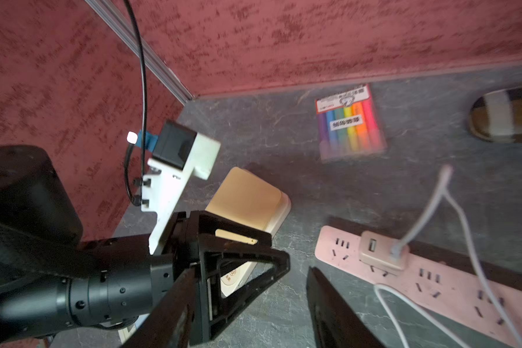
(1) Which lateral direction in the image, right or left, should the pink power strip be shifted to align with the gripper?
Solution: left
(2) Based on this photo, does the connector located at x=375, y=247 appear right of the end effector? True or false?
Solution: true
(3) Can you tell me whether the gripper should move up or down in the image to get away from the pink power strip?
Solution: up
